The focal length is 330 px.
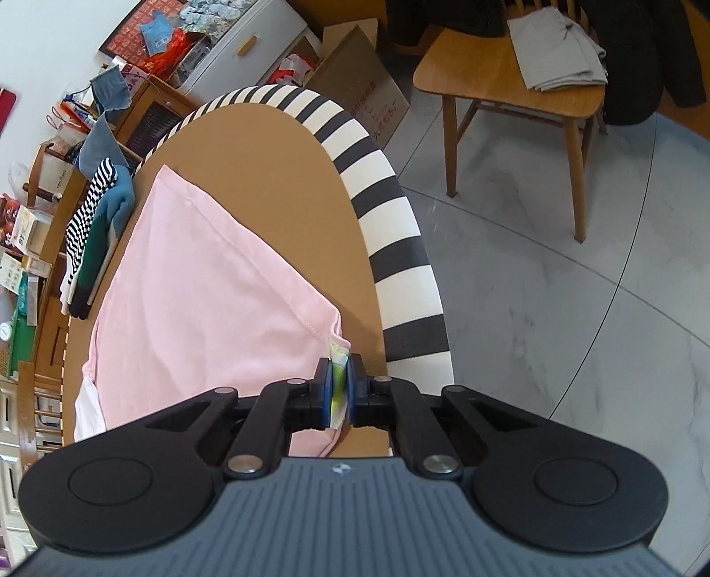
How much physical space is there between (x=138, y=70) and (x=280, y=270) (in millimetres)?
1029

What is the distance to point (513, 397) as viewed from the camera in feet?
2.452

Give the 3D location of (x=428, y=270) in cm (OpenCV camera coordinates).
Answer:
(4.5, -0.8, 16.9)

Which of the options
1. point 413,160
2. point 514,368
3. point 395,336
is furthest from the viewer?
point 413,160

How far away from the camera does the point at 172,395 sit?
0.245 metres

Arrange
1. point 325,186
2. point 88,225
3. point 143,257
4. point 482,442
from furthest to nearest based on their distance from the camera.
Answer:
point 88,225 > point 143,257 > point 325,186 > point 482,442

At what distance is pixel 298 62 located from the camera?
1004mm

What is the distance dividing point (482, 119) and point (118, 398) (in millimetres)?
1277

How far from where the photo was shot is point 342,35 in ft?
3.264

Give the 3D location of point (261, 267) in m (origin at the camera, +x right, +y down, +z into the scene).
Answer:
(-0.059, -0.013, 0.232)

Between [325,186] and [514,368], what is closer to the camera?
[325,186]

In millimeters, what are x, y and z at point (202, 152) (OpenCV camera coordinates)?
(-171, -161, 353)

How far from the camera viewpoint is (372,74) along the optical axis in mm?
1010

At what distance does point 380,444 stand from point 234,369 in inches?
4.64

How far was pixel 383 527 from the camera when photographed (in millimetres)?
40

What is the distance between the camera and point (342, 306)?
18.7cm

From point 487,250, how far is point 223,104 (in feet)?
2.609

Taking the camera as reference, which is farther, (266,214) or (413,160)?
(413,160)

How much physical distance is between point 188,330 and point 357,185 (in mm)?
180

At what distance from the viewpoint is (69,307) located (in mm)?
482

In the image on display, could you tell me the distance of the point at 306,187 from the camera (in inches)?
9.09

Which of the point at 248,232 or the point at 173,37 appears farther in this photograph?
the point at 173,37

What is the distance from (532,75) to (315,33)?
3.390ft
